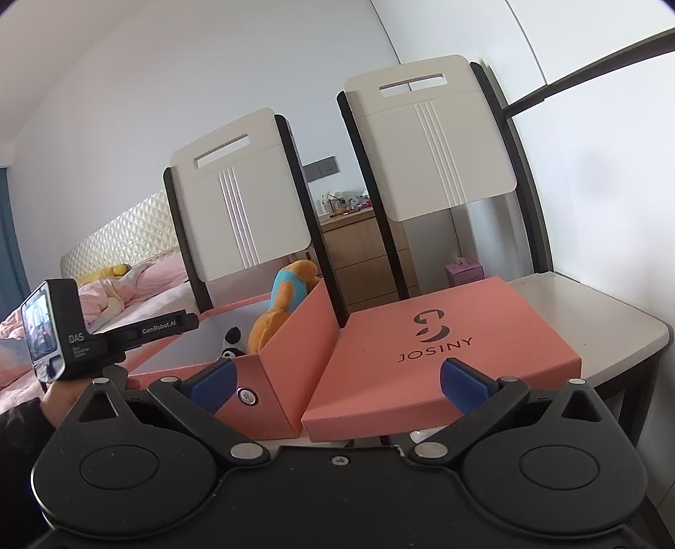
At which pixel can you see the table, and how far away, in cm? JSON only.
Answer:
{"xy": [612, 313], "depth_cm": 32.2}

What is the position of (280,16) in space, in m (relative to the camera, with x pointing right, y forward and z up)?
(-0.331, 1.204, 1.418)

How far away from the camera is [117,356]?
21.4 cm

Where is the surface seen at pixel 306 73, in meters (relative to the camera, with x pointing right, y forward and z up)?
(-0.175, 1.293, 1.030)

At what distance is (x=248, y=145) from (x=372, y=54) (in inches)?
42.65

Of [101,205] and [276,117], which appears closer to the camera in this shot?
[276,117]

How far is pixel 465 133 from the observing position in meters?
0.554

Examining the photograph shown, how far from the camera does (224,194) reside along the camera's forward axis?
64.4 cm

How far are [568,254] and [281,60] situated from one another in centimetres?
152.2

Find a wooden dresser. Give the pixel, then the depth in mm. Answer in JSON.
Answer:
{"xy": [359, 249], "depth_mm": 1093}

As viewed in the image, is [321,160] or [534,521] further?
[321,160]

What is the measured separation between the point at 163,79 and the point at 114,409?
6.633ft

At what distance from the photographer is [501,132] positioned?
1.768ft

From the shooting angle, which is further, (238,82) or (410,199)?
(238,82)

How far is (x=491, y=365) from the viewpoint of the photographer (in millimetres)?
296

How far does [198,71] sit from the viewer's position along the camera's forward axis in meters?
1.316

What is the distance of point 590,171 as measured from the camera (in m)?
0.343

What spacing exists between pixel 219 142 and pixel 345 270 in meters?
0.629

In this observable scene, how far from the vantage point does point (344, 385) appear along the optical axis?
0.361 metres

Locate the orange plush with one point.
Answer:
[279, 313]
